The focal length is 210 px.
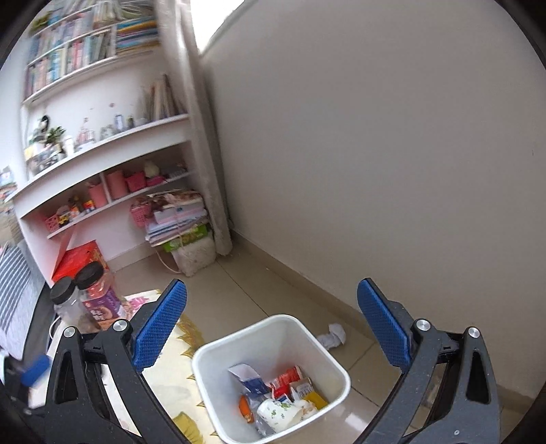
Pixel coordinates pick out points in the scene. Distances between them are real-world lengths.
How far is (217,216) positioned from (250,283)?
35.5 cm

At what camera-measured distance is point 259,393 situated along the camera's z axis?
39.0cm

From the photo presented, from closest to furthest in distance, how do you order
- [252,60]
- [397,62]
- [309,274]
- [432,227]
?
[397,62] < [432,227] < [252,60] < [309,274]

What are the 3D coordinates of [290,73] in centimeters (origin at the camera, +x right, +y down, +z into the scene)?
(4.4, -38.9, 45.1)

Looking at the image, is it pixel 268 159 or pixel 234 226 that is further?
pixel 234 226

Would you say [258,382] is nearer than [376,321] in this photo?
No

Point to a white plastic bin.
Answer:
(336, 372)

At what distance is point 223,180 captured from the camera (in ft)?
3.443

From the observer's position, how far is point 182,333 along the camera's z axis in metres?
0.408

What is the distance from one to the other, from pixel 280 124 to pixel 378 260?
45.7cm

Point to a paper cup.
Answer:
(278, 414)

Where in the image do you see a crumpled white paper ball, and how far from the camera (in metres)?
[332,336], 0.542 metres

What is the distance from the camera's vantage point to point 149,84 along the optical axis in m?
0.927

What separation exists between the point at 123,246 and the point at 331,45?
4.792 ft

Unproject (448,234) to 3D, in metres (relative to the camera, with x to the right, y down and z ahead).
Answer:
(0.327, 0.023, 0.289)

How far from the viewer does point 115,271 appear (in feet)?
3.587

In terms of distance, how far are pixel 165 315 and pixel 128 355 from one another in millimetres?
33

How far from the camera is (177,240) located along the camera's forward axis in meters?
0.932

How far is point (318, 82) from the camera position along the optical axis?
401mm

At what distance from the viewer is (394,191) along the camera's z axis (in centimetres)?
36.6
